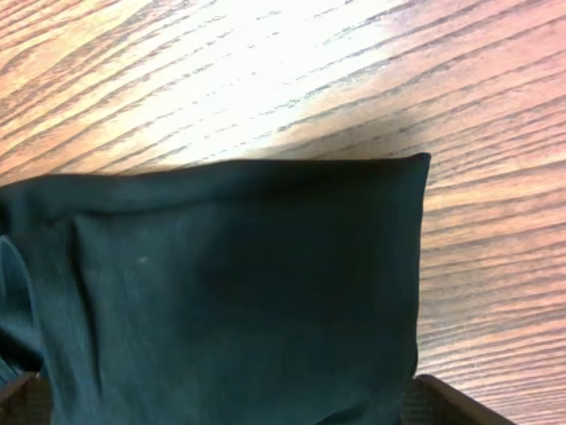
Measured at the fingertips, my distance to the dark fabric seen at (198, 289) is 11 cm.
